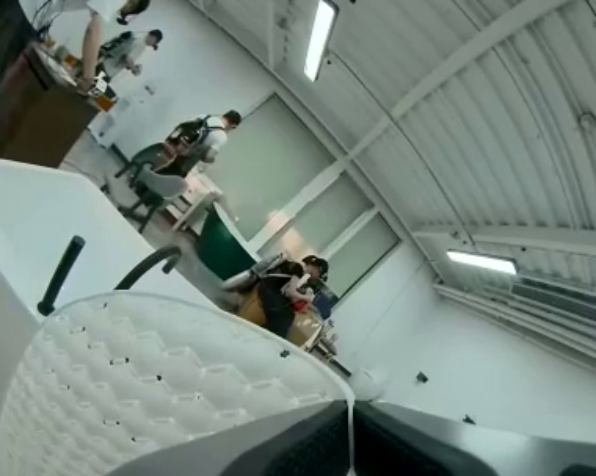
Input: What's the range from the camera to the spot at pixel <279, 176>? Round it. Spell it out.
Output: Three hundred ninety-one centimetres.
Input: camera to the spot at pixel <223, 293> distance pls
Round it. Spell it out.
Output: Two hundred seventy-three centimetres.
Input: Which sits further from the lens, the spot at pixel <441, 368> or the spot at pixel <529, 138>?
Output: The spot at pixel <441, 368>.
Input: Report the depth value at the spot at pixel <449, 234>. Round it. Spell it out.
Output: Two hundred seventy-three centimetres.
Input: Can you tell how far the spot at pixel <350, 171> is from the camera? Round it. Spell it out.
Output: Four hundred one centimetres.
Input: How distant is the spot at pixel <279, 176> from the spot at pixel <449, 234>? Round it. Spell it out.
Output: Two hundred sixty-nine centimetres.
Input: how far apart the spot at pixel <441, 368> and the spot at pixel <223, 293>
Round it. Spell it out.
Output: Three hundred twenty-eight centimetres.
